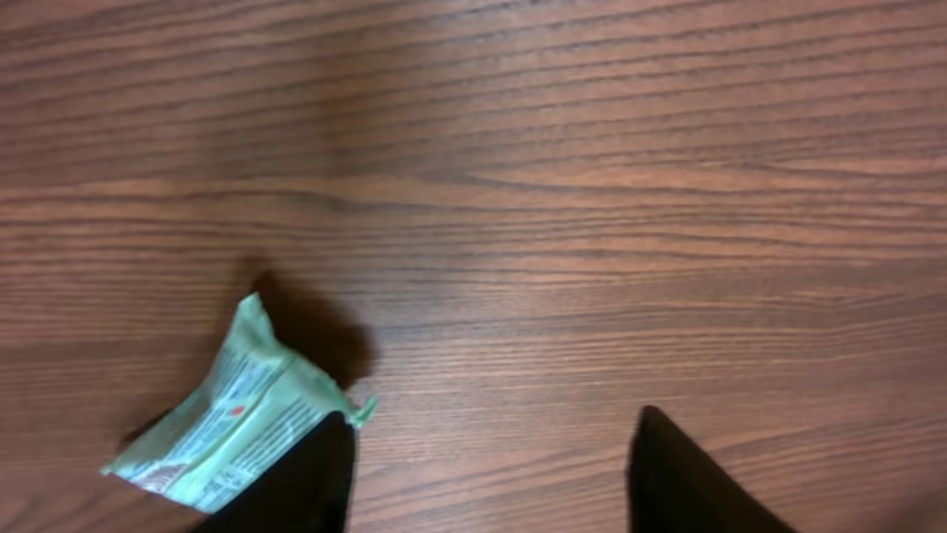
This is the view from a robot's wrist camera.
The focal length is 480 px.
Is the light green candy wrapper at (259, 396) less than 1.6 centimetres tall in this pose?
no
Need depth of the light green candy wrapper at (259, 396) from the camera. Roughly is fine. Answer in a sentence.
From the viewpoint of this photo, the light green candy wrapper at (259, 396) is 20 centimetres away.
